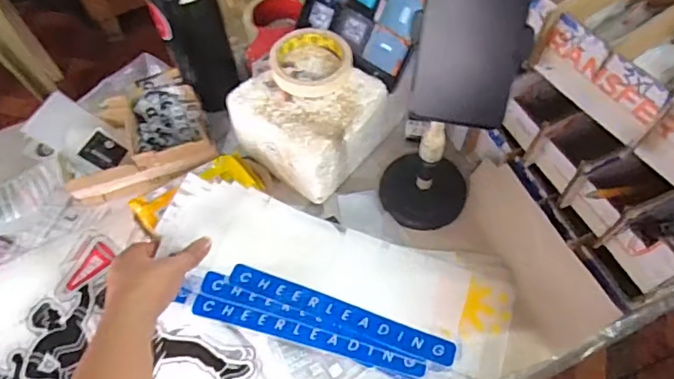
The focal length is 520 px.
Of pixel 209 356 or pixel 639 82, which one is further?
pixel 209 356

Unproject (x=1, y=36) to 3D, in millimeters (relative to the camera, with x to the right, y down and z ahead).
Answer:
(-948, -433, 1477)

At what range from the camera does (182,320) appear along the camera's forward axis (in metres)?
0.582

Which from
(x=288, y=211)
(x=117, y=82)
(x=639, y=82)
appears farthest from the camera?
(x=117, y=82)

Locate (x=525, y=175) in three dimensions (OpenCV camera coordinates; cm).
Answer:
(21.5, -1.6, 59.7)

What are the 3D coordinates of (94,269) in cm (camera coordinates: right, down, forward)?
(-28.9, 9.6, 62.3)

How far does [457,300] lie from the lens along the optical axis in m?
0.591

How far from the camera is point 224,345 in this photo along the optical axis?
571mm

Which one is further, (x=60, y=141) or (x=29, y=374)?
(x=60, y=141)

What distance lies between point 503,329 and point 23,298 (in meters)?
0.547

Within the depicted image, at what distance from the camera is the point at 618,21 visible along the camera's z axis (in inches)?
21.35

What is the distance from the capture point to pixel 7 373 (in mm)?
562

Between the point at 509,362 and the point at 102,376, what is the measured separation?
1.317 ft

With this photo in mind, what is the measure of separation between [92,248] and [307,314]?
0.284 meters

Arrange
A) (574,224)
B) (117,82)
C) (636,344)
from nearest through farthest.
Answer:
(574,224) < (117,82) < (636,344)

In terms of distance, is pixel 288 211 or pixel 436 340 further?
pixel 288 211

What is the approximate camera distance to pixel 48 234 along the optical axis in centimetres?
66.6

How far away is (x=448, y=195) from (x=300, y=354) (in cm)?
26.6

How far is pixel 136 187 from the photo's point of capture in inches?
26.71

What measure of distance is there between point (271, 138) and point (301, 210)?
0.110m

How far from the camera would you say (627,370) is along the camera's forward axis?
138.3 cm

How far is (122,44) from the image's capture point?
2.066 m

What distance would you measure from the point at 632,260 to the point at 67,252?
0.642m
